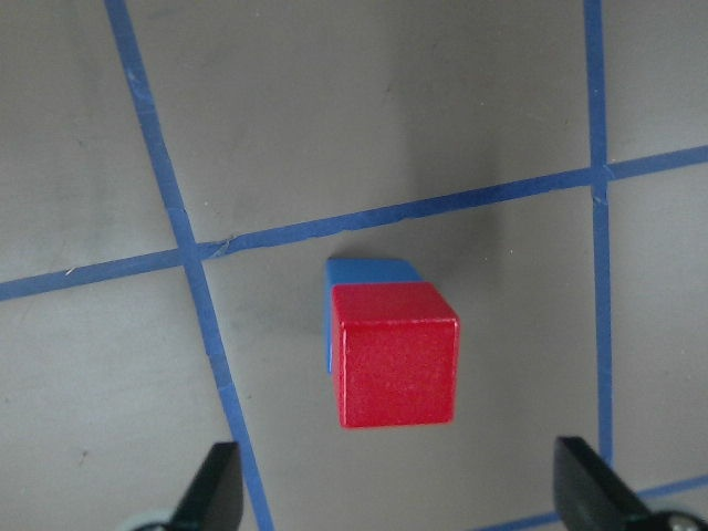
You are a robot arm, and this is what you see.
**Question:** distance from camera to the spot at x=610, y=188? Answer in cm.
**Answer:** 29.7 centimetres

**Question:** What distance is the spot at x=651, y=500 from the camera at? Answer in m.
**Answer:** 0.370 metres

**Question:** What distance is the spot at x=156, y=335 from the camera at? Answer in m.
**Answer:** 0.294 metres

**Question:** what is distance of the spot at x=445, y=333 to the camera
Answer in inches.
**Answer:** 8.1 inches

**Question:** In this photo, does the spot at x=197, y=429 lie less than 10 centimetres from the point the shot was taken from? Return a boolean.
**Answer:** False

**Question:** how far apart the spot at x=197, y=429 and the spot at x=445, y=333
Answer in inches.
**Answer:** 7.3 inches

